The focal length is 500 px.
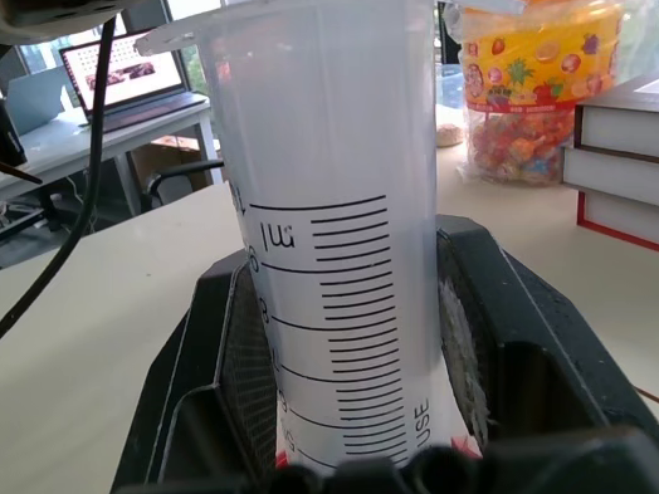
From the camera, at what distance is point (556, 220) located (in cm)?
42.4

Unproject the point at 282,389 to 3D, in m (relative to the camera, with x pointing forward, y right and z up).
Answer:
(0.091, -0.009, -0.026)

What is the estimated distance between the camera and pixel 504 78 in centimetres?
43.6

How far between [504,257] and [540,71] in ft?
1.33

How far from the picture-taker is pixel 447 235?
0.267 ft

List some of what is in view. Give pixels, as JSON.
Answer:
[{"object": "lit laptop", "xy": [137, 67]}]

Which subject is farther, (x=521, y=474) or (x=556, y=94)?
(x=556, y=94)

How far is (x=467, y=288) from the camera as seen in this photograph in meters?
0.07

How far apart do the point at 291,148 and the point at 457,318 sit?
0.117ft

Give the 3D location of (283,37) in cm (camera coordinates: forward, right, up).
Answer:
(6.5, -0.6, 2.8)

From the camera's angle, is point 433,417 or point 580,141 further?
point 580,141

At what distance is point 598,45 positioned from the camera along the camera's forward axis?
1.346 feet

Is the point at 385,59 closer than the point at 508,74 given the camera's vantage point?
Yes

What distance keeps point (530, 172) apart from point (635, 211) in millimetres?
117

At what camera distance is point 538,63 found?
41.9 cm

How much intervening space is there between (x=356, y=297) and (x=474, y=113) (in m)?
0.44

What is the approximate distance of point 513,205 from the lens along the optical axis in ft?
1.50

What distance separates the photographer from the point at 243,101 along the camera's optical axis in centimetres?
7.1
